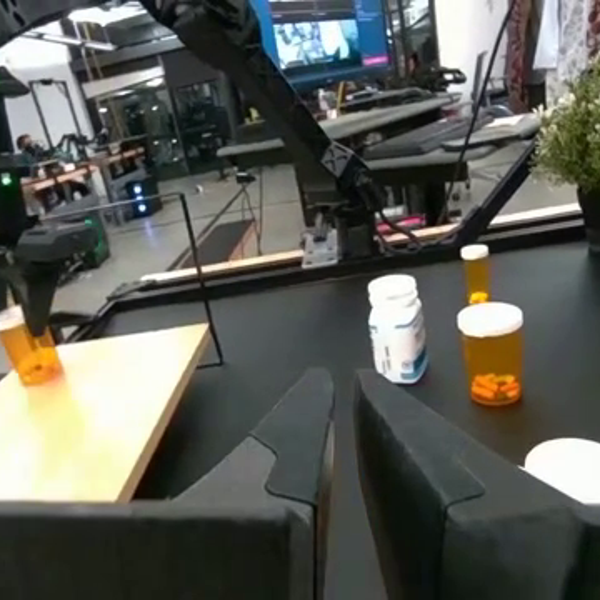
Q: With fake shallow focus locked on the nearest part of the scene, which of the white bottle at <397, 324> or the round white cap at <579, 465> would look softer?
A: The white bottle
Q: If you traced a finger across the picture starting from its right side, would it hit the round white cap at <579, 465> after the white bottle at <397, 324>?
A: No
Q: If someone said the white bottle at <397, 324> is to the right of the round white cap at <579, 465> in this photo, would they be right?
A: No
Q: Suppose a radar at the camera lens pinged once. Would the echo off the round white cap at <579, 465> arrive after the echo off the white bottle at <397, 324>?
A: No
